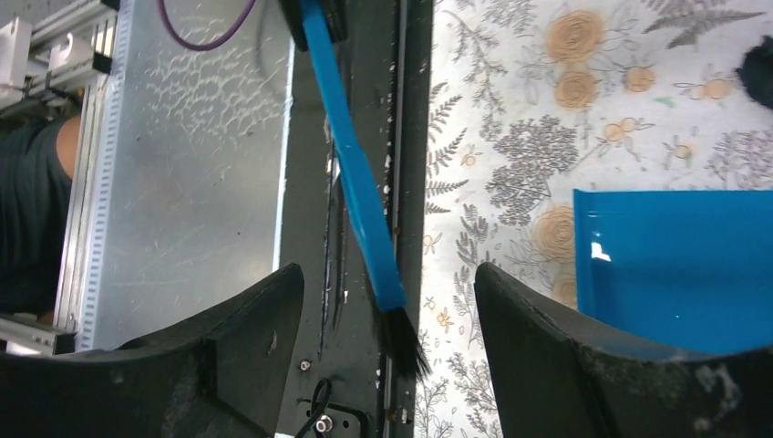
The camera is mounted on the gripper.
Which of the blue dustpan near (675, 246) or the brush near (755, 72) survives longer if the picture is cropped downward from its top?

The blue dustpan

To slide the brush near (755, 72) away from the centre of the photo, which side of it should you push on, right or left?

Left

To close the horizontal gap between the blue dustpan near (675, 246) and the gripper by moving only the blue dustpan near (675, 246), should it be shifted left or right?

Left

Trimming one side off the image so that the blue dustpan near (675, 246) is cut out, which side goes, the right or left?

Right

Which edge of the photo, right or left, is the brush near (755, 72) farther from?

Left

